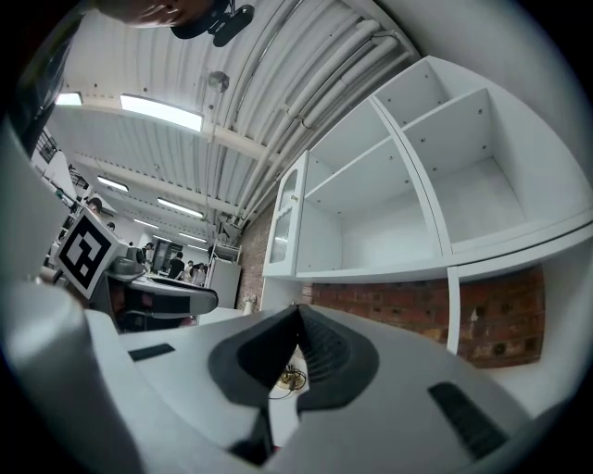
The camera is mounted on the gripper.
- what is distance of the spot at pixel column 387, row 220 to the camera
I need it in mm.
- about 485mm
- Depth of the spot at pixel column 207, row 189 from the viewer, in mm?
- about 2671mm
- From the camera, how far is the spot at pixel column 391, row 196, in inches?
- about 18.9in
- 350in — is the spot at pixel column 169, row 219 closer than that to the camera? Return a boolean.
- true
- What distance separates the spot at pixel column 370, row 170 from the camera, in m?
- about 0.392m
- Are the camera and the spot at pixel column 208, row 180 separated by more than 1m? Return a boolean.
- true
